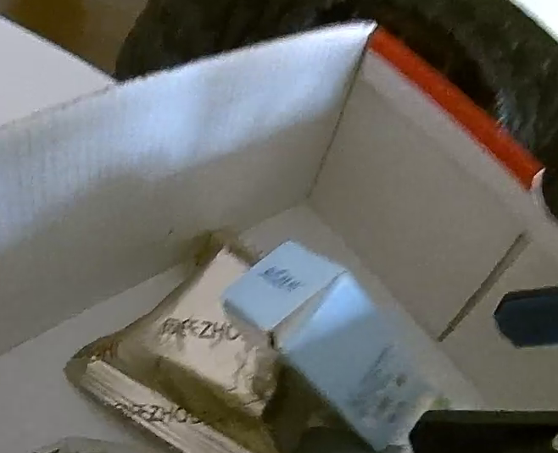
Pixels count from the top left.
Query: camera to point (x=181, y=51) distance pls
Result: about 0.636 m
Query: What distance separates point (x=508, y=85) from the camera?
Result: about 0.520 m
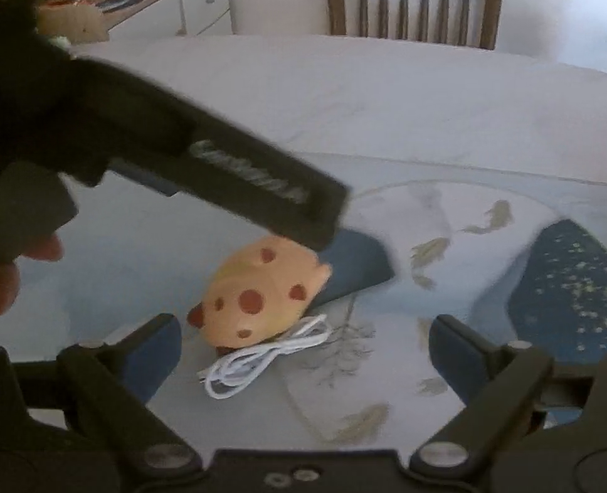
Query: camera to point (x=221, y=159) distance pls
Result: about 0.116 m
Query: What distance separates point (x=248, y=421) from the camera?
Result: about 0.227 m
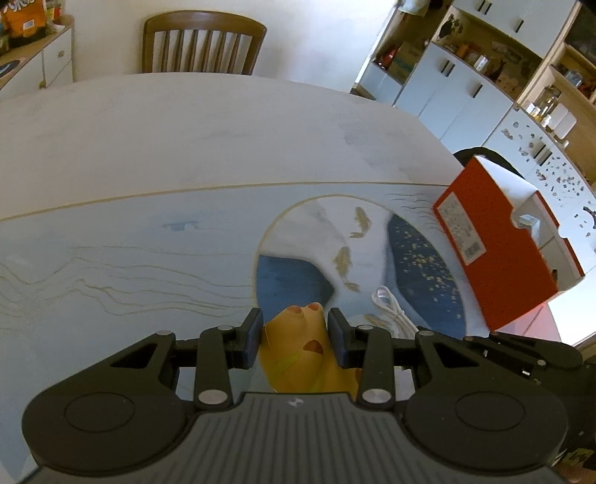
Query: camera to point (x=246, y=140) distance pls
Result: about 0.333 m
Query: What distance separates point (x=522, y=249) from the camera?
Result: about 0.246 m
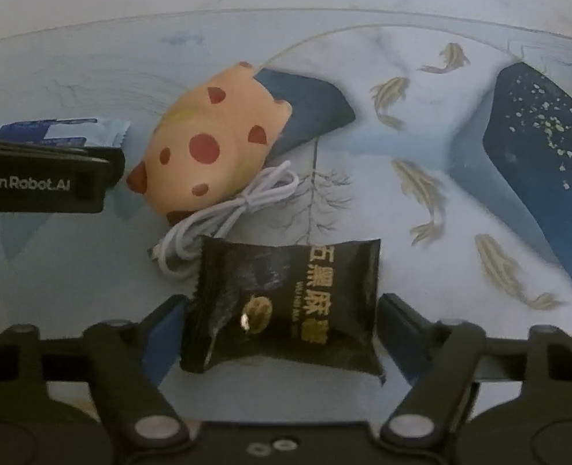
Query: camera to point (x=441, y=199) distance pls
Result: about 0.202 m
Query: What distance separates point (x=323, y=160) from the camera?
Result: about 0.217 m
